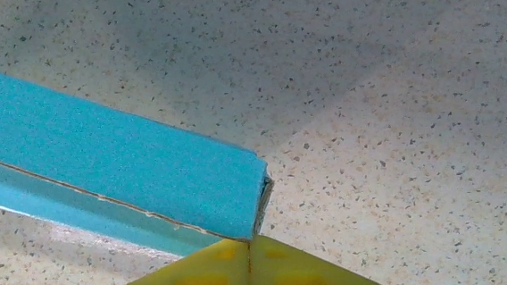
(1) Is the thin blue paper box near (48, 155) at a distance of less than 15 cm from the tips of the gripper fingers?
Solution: yes
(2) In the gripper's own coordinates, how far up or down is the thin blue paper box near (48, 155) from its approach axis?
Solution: up: 2.2 cm
